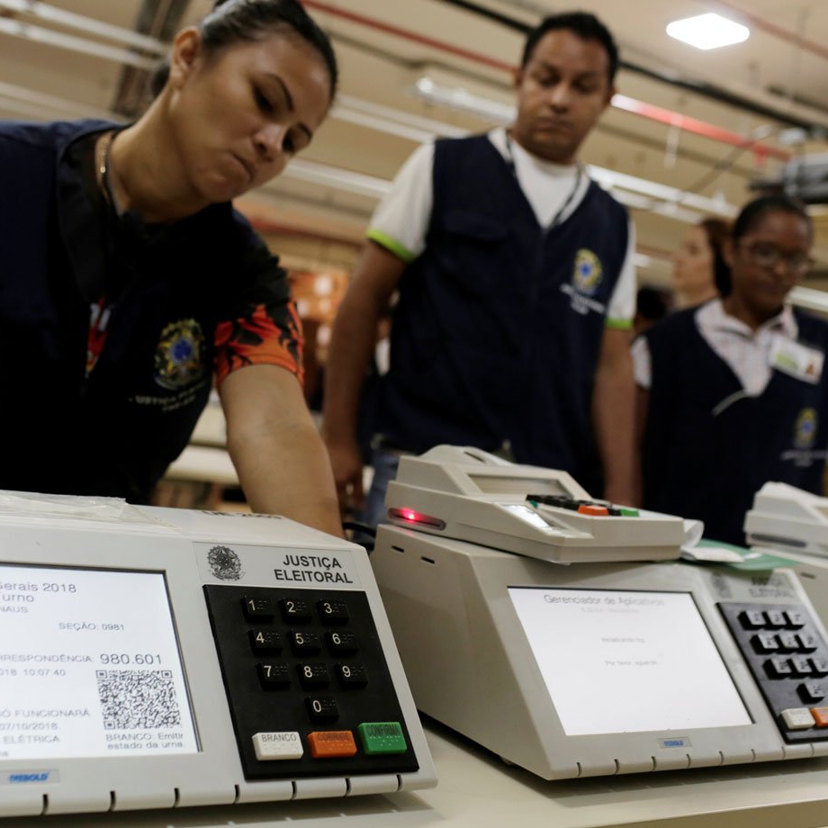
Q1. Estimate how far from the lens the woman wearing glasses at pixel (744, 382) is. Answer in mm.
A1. 3003 mm

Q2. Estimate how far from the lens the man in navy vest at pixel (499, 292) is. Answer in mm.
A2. 2563 mm

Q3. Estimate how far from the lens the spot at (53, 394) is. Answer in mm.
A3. 2017 mm

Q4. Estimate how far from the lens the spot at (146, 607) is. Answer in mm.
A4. 1552 mm

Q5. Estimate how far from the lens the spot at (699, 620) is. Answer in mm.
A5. 1783 mm

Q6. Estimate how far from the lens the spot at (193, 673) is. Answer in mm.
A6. 1536 mm

